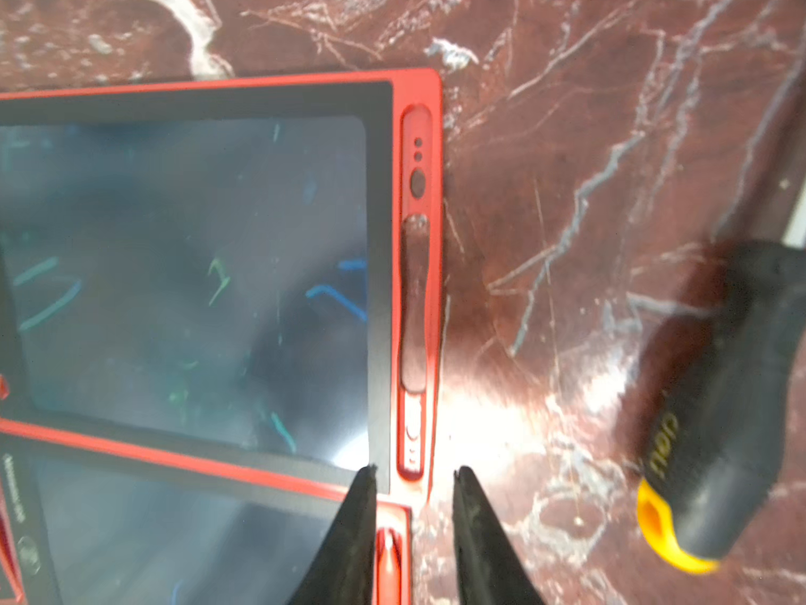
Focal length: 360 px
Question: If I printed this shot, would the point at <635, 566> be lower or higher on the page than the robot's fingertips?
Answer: lower

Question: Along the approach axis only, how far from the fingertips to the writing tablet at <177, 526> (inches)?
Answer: ~1.5in

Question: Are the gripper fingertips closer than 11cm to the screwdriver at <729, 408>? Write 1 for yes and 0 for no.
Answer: 1

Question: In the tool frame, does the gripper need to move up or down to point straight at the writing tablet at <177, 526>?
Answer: down

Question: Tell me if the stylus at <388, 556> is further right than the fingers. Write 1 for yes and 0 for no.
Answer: 0

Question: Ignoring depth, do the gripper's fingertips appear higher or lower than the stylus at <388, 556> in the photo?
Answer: higher

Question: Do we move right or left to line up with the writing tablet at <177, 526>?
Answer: left

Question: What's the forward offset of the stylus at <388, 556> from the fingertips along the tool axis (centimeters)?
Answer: ~2.1cm

